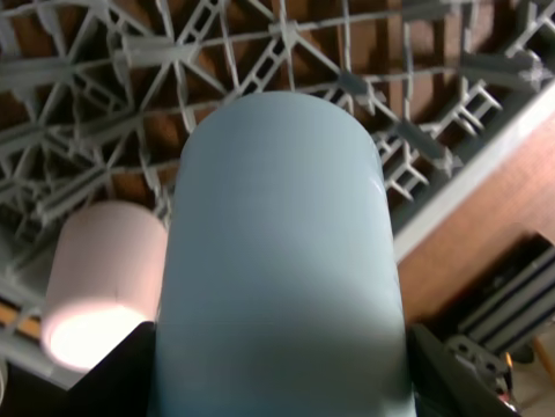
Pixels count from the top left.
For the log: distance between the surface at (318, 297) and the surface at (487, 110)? ~22.9 centimeters
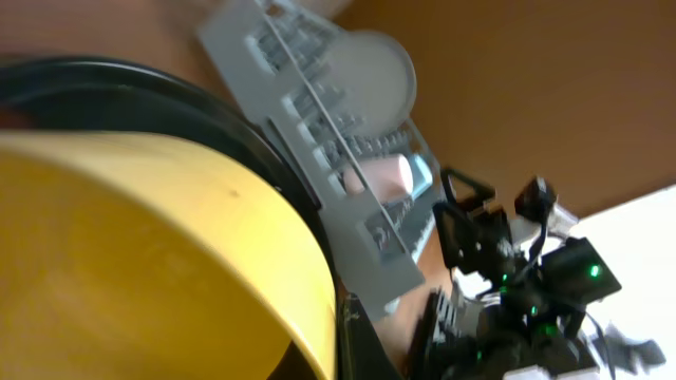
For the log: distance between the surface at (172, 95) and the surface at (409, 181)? ~31.9 centimeters
